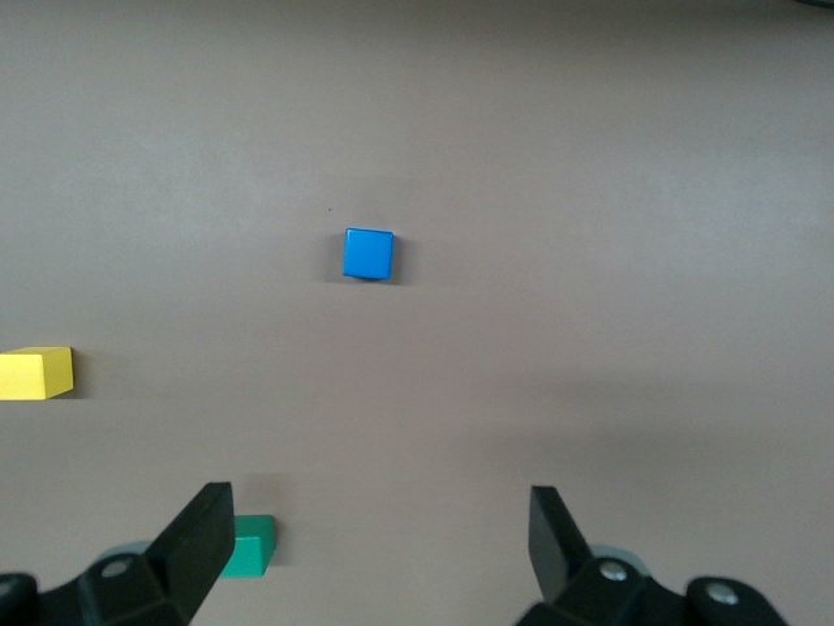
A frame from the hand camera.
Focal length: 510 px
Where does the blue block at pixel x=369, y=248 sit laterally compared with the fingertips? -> left 3.9 cm
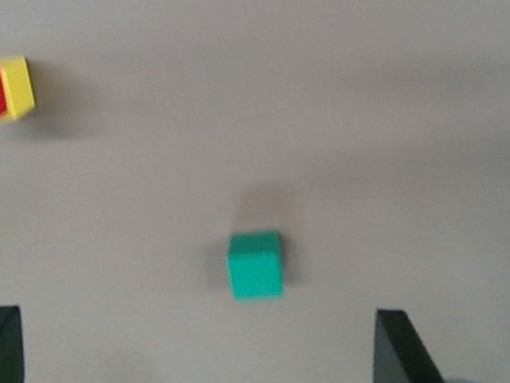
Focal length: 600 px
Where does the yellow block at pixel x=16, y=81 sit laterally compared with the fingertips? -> left 19.8 cm
